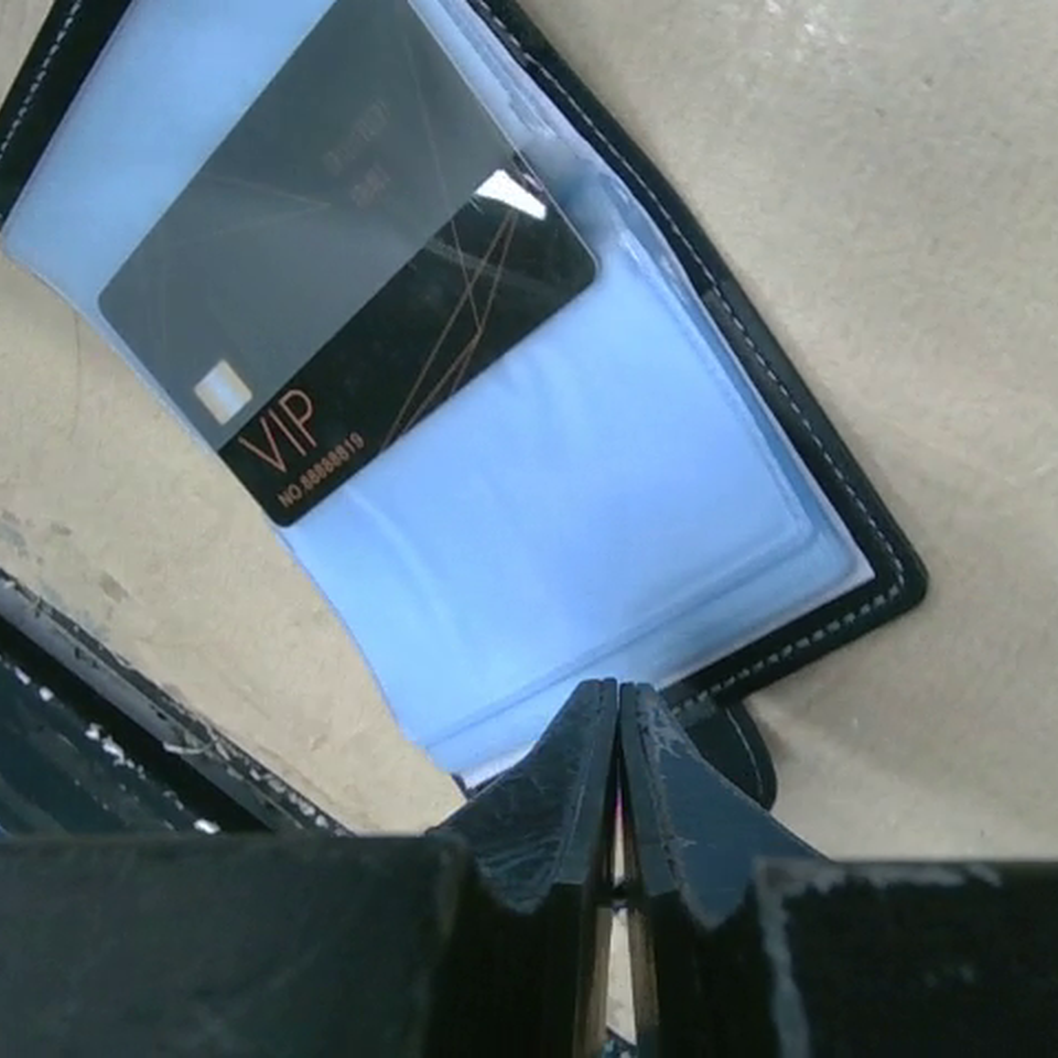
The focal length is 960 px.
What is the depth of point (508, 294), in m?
0.148
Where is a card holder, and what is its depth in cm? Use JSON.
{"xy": [620, 519], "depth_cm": 15.8}
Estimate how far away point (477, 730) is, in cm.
18.3
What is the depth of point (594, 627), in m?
0.166
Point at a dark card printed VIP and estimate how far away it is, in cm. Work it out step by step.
Position in the image: (360, 254)
Endpoints: (232, 130), (448, 395)
Size in the image = √((448 − 232)² + (395 − 130)²) = 342 px
Actual size ≈ 5.5 cm
Distance from the camera = focal length × actual size / size in the image = 960 × 5.5 / 342 = 15.4 cm
